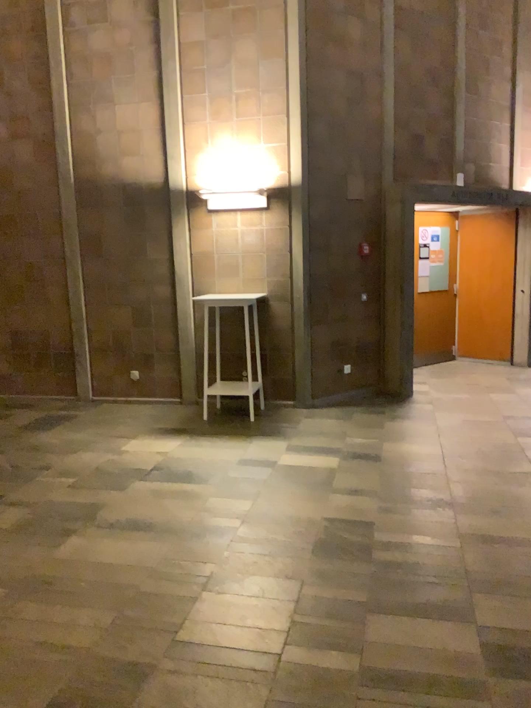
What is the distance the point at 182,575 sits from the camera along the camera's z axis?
2.86 m

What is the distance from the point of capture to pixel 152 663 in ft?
7.30

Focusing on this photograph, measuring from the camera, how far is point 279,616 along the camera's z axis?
99.5 inches

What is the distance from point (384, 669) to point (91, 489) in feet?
7.93

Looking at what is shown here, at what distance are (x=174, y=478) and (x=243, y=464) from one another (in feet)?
1.77

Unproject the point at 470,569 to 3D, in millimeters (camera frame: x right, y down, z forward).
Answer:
(1000, 1086, 2857)

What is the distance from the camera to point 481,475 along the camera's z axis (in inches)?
159

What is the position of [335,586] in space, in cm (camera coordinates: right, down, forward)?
(33, 112, 275)

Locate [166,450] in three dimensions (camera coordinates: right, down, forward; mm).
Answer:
(-792, 842, 4734)

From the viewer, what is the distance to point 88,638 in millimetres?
2391

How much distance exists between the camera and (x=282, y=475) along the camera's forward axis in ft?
13.6

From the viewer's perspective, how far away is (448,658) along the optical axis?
2238 millimetres

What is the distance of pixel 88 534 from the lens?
3.32m

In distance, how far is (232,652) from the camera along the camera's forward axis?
2.29 m

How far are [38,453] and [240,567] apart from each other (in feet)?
8.33

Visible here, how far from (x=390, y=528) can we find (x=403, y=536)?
4.5 inches
